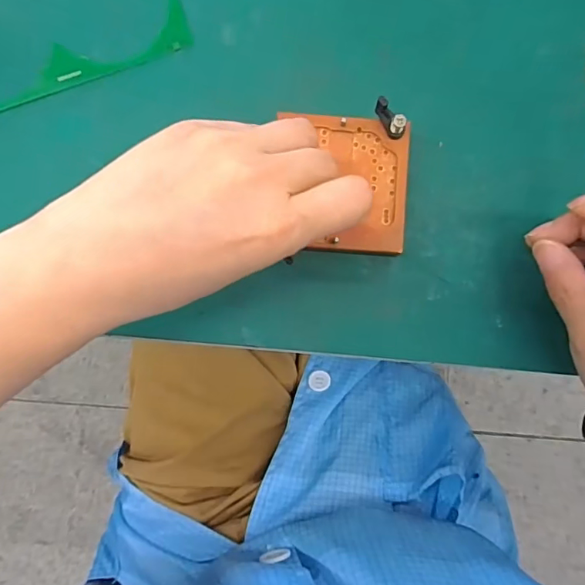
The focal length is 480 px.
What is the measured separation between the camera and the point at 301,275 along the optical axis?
0.272 meters

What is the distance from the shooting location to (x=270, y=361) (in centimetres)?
41.0

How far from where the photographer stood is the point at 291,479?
39.6 cm

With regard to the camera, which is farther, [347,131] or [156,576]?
[156,576]

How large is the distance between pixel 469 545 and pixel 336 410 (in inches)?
5.80

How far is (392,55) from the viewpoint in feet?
0.903

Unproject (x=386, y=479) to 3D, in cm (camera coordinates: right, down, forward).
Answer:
(7.7, 15.1, 39.3)

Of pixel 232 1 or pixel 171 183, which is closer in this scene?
pixel 171 183

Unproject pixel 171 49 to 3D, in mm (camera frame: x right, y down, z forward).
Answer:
(-68, -139, 279)

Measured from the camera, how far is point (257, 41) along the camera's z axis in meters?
0.277

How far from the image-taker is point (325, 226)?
180 millimetres

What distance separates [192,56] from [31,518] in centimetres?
104.5

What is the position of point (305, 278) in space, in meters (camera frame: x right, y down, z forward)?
(0.008, -0.008, 0.272)

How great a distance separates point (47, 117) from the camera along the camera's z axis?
0.925ft

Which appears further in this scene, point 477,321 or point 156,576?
point 156,576

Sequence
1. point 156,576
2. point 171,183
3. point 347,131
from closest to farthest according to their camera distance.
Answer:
point 171,183, point 347,131, point 156,576

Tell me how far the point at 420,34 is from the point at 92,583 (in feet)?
1.572

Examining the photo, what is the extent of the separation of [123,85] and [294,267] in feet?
0.466

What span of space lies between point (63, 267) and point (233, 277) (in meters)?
0.057

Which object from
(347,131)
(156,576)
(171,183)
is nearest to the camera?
(171,183)

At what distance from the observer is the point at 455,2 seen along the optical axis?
0.878 ft

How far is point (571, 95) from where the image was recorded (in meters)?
0.259
